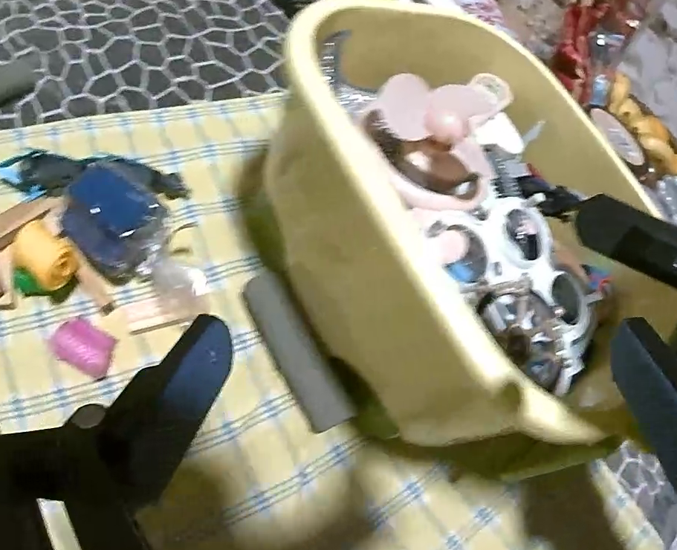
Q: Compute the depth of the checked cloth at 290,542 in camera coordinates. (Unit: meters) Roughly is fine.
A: Looks like 0.23 m.
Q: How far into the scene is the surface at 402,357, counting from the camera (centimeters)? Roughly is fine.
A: That's 20 cm.
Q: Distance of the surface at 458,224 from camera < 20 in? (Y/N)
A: Y
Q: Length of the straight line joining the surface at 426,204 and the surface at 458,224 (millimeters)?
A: Around 18 mm.
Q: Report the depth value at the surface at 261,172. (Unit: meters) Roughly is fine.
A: It's roughly 0.34 m from the lens.
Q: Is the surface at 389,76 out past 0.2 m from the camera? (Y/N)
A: Y
